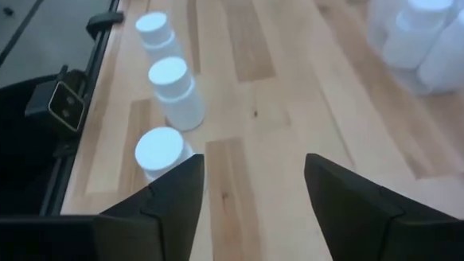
the bottle cap @ (160,146) left/right from fingers (centimetres) = left: 6.0
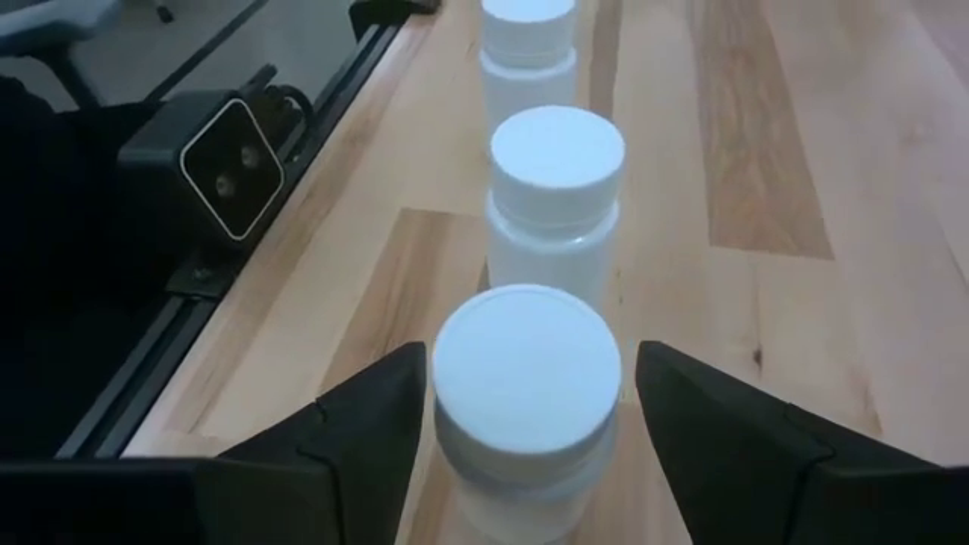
the bottle @ (526,373) left/right from fingers (centimetres) = left: 0.3
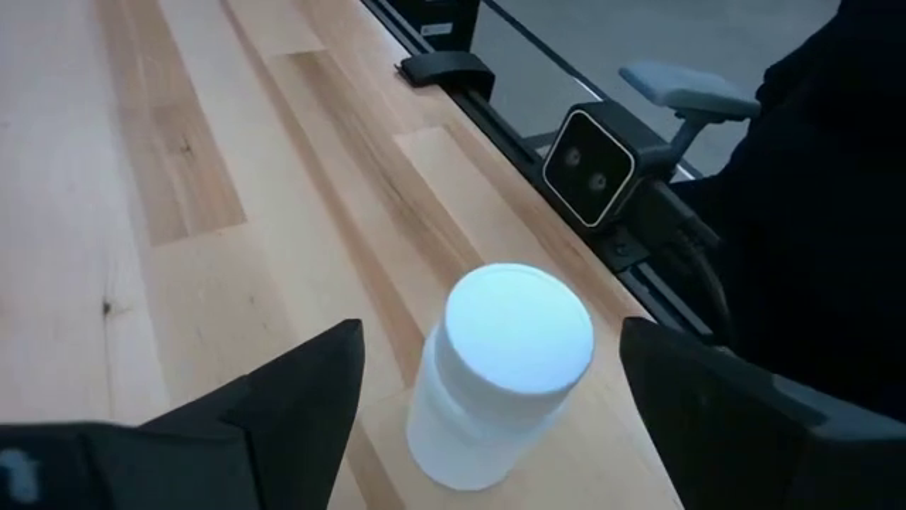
the bottle left/right from fingers (centimetres) = right: 0.1
